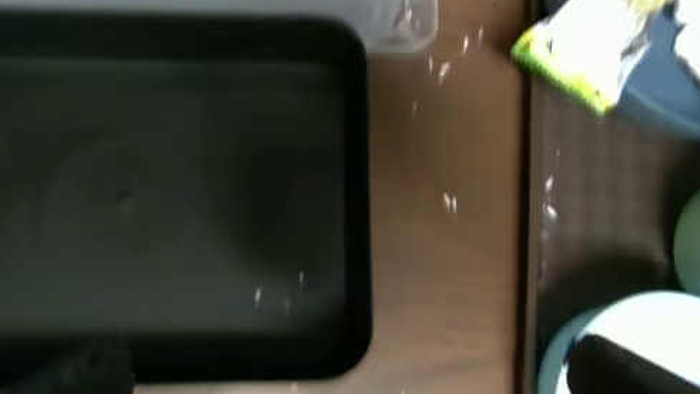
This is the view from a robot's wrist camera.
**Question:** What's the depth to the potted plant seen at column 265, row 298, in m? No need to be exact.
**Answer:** no potted plant visible

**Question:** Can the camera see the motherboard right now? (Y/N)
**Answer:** N

**Question:** Do you have the black tray in sight? (Y/N)
**Answer:** Y

**Question:** What's the distance between point column 432, row 340 and point column 657, row 90, in m? No need to be exact.
**Answer:** 0.21 meters

**Question:** The rice grains seen at column 446, row 203 vs point column 590, row 46, which is nearer the lens?
**Answer:** point column 590, row 46

**Question:** Estimate the distance from the camera to point column 158, row 79. [m] No need to be exact.
**Answer:** 0.27 meters

